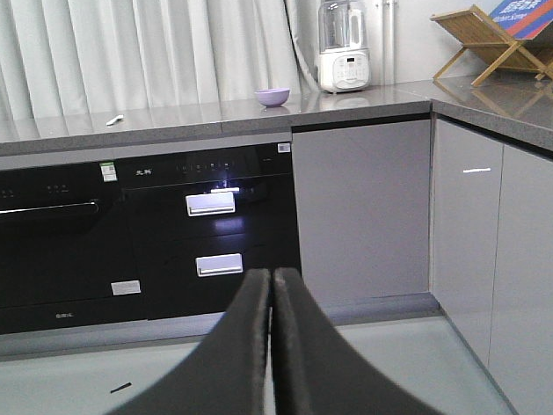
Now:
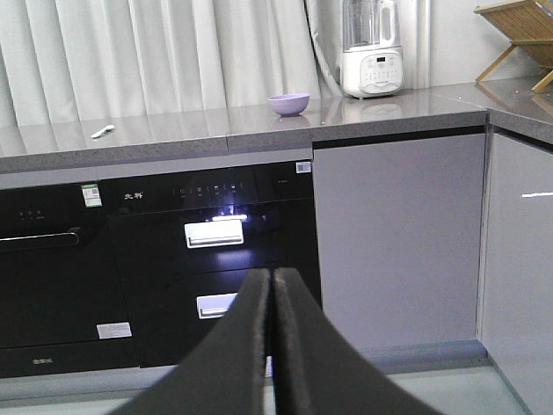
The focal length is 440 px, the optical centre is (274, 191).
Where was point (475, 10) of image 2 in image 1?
[431, 18]
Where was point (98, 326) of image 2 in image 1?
[113, 284]
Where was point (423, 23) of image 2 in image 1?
[387, 29]
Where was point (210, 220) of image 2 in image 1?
[208, 192]
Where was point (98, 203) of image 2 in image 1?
[114, 178]
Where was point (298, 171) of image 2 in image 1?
[279, 150]
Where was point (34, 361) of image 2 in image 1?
[56, 316]
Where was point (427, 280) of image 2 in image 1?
[387, 242]
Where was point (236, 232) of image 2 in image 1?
[229, 202]
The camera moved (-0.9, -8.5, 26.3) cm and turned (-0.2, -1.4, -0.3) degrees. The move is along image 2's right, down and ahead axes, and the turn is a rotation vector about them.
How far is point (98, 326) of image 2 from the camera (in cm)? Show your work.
In image 1: (113, 284)
Lens distortion: small
With the camera's turn undone = (113, 284) rotated by (0.2, 1.4, 0.3) degrees = (125, 281)
Shift in y = 281 - 326 = -45 px
Pixels from centre = 281 - 191 = 90 px
Depth = (focal length * move down - pixels from centre * move ahead) / shift = (440 * (-8.5) - 90 * 26.3) / (-45) = (-3740 - 2367) / (-45) = -6107 / (-45) = 135.7 cm
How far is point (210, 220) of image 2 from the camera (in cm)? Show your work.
In image 1: (208, 192)
Lens distortion: small
With the camera's turn undone = (208, 192) rotated by (0.2, 1.4, 0.3) degrees = (219, 190)
Shift in y = 190 - 220 = -30 px
Pixels from centre = 190 - 191 = -1 px
Depth = (focal length * move down - pixels from centre * move ahead) / shift = (440 * (-8.5) - (-1) * 26.3) / (-30) = (-3740 - (-26.3)) / (-30) = -3713.7 / (-30) = 123.8 cm
